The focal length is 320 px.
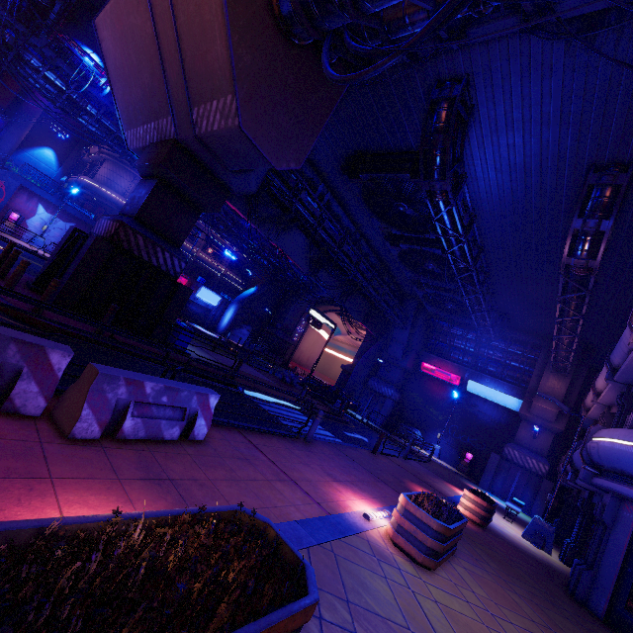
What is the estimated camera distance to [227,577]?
6.82ft

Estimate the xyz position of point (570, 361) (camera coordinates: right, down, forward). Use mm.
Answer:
(16194, 2873, 20203)

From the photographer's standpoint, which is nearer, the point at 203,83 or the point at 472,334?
the point at 203,83

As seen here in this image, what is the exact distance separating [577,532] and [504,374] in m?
17.7

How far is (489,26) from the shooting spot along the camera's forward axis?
331 inches

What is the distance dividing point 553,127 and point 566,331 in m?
11.2

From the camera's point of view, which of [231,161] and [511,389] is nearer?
[231,161]

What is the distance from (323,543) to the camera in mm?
4738

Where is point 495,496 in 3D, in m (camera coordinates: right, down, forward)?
(13.07, 13.14, 23.17)

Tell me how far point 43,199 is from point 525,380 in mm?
44848

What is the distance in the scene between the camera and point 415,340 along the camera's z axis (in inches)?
1235

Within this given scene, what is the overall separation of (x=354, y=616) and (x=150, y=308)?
12.2 m

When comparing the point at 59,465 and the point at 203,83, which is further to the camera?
the point at 203,83

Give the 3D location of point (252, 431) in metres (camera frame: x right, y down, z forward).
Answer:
(-1.67, 3.02, 8.30)

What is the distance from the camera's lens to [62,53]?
69.5ft

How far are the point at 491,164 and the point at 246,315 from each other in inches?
1430

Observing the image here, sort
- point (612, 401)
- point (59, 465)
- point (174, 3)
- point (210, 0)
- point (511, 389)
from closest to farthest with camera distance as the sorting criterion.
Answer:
point (59, 465) → point (210, 0) → point (174, 3) → point (612, 401) → point (511, 389)

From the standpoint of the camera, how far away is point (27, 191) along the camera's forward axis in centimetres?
2672

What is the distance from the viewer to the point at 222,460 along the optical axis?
5.71 m

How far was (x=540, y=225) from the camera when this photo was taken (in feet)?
47.6

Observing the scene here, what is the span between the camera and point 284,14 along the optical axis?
8938 mm

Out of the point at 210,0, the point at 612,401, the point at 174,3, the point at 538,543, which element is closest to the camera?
the point at 210,0

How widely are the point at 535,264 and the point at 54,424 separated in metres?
20.7
